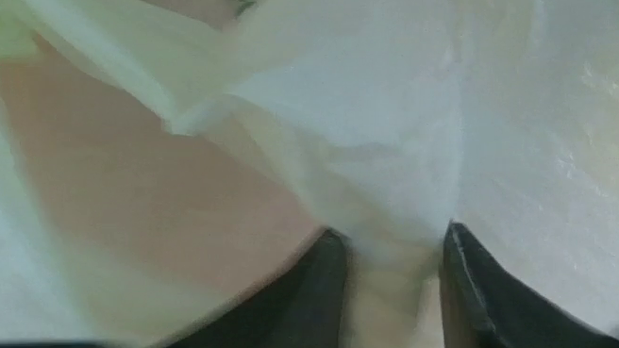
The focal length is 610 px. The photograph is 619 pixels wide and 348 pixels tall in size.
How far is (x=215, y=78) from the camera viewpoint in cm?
15.2

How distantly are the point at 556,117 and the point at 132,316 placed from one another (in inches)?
5.17

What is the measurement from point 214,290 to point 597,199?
11.8 cm

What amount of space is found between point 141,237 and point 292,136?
54 mm

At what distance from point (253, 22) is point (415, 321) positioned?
8.4 centimetres

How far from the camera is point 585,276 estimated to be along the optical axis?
0.608ft

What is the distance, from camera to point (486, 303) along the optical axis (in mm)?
89

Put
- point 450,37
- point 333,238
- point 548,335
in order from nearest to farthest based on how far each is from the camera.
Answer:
point 548,335 < point 333,238 < point 450,37

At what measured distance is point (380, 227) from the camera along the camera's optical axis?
0.458ft

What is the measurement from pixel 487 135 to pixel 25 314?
0.433 feet

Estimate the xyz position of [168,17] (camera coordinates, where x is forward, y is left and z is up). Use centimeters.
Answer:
(15.3, 3.3, 3.8)

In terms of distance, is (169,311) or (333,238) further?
(169,311)

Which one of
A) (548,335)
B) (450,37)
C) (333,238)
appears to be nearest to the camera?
(548,335)

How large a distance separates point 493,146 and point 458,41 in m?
0.032

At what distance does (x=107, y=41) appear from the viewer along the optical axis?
0.146 m

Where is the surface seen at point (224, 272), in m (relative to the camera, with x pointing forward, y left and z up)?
(0.176, 0.023, -0.027)

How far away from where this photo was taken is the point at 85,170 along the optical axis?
0.535 feet

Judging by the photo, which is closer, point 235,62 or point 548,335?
point 548,335

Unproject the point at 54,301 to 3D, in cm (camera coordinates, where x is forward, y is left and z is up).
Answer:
(17.2, 6.6, -3.4)

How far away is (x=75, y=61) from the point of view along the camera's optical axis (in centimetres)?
15.0

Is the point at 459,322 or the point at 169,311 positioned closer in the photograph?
the point at 459,322

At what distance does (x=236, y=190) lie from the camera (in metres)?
0.166

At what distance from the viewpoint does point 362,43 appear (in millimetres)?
151
